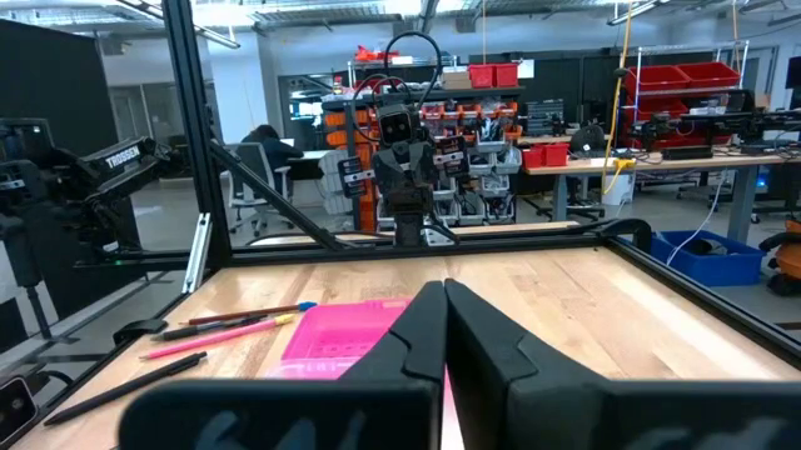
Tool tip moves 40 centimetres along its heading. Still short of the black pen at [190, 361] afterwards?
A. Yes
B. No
B.

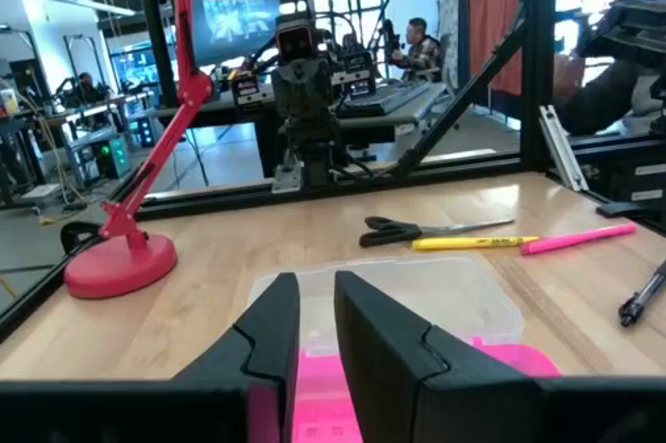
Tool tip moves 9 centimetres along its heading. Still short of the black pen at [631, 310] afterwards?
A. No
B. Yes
B.

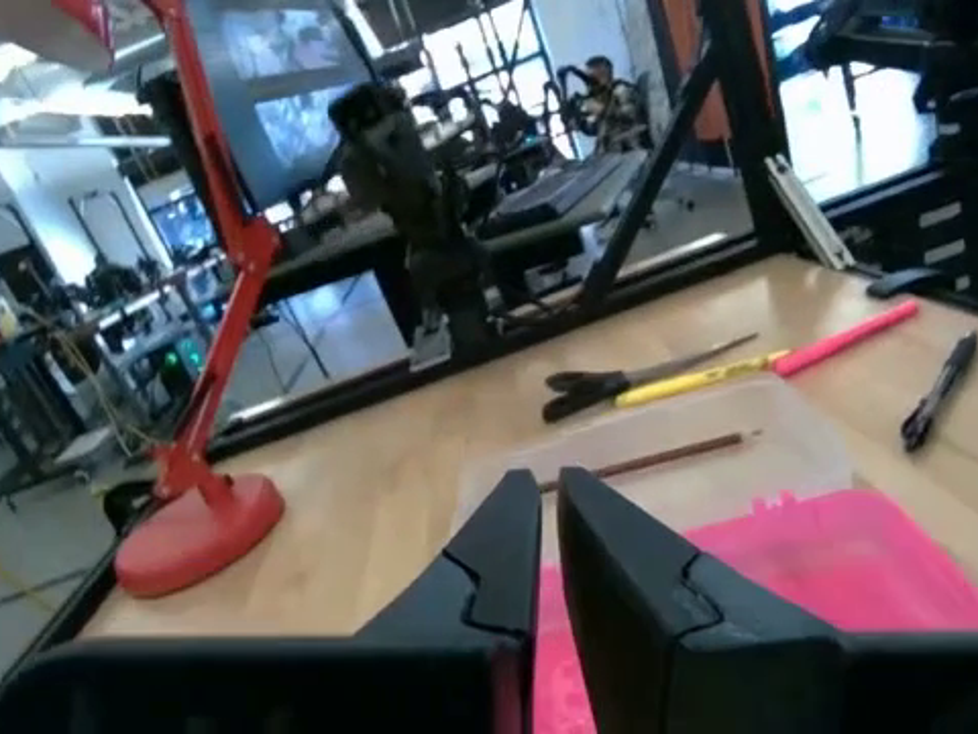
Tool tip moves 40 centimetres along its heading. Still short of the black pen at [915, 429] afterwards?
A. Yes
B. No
B.

